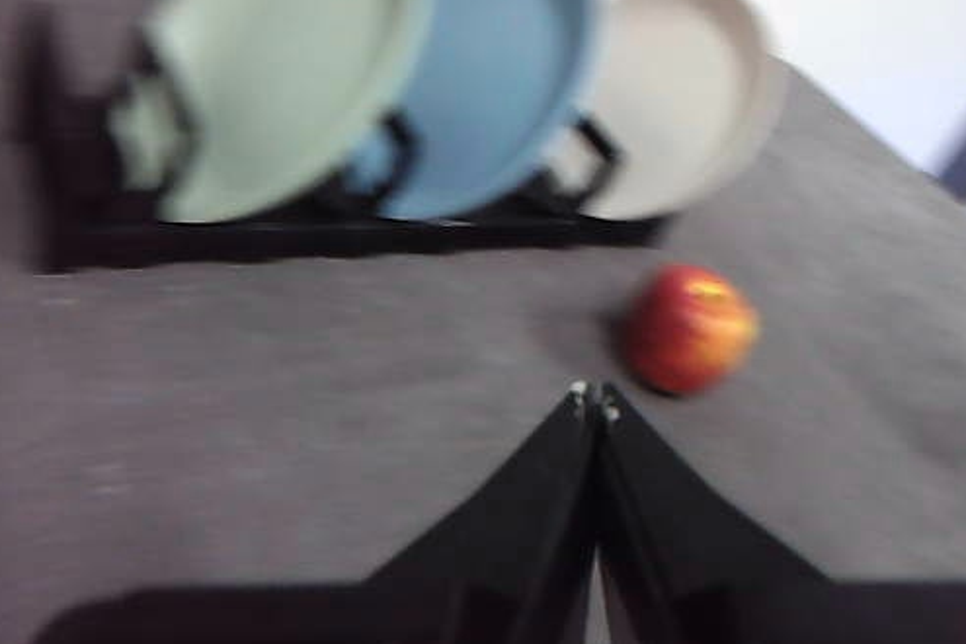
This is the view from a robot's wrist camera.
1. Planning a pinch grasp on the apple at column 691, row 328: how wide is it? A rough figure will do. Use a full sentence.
Width-wise, the apple at column 691, row 328 comes in at 3 in.
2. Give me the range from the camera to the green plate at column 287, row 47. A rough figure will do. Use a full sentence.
Seen from the camera, the green plate at column 287, row 47 lies at a depth of 20 in.
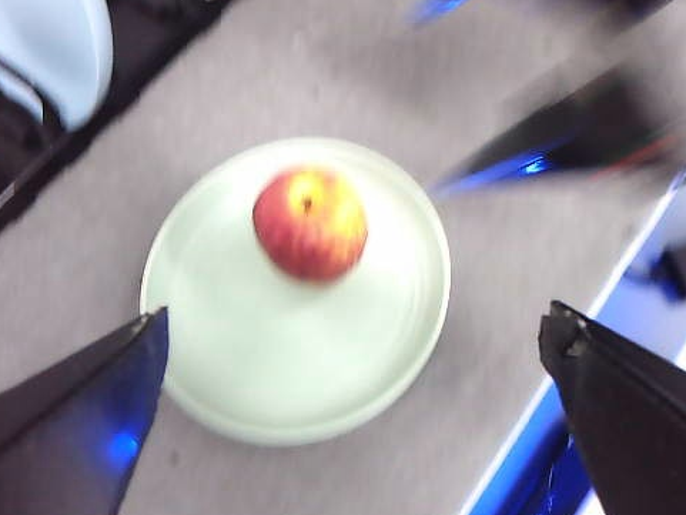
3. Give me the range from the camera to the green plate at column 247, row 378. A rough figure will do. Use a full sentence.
Seen from the camera, the green plate at column 247, row 378 lies at a depth of 16 in.
